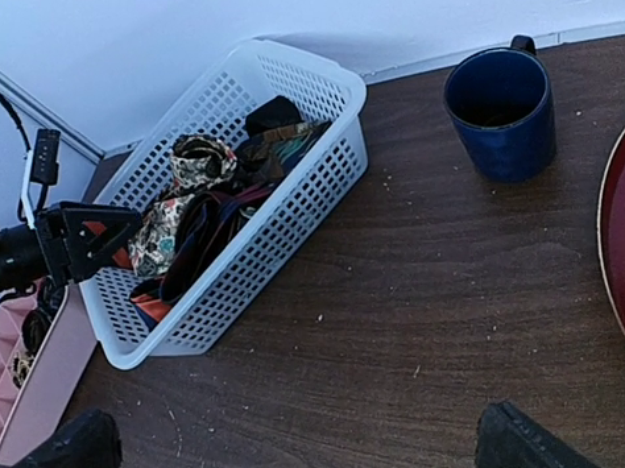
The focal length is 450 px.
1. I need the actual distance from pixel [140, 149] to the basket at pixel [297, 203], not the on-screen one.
Approximately 10 inches
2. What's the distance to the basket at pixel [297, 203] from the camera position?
Approximately 16 inches
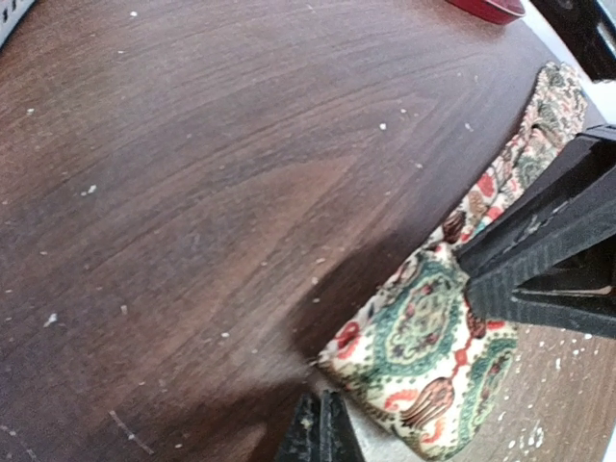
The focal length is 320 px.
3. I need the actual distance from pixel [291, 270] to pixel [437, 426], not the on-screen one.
Approximately 3 inches
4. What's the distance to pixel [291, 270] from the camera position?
Approximately 4 inches
